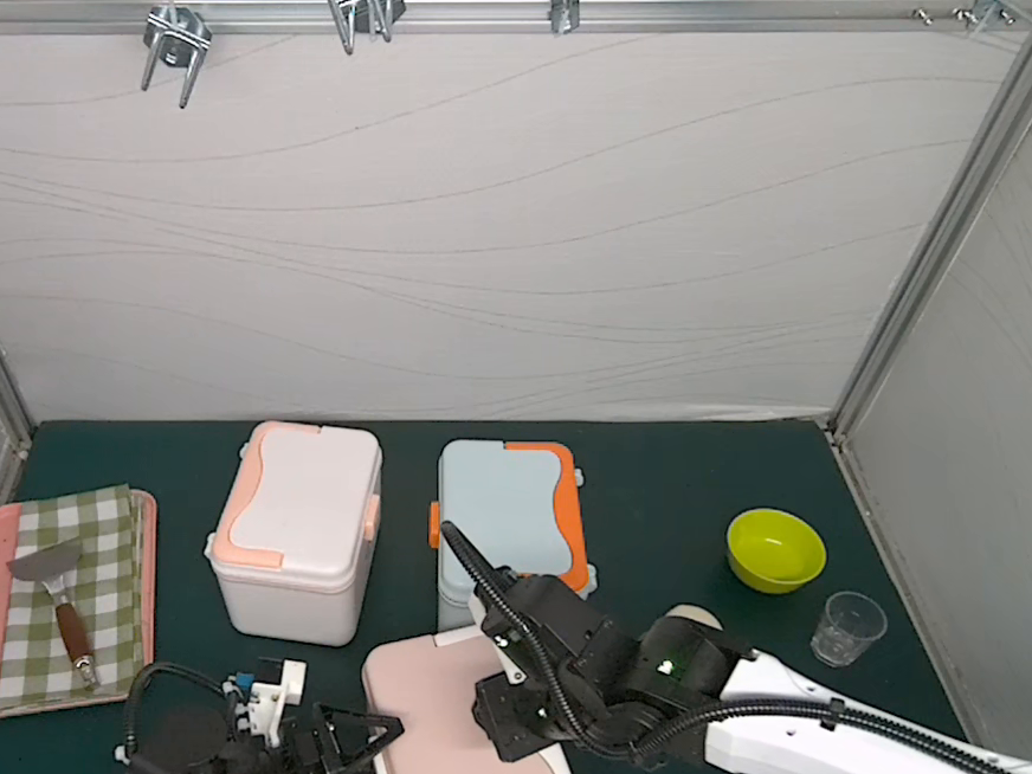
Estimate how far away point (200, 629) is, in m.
1.020
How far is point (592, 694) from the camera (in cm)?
57.3
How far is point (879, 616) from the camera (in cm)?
96.0
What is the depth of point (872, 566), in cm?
110.1
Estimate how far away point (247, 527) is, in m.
0.929
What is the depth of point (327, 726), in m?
0.713
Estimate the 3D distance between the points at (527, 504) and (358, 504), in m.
0.187
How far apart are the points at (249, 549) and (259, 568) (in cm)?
2.7
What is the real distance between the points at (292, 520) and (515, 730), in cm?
36.2
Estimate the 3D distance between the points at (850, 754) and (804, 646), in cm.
57.3
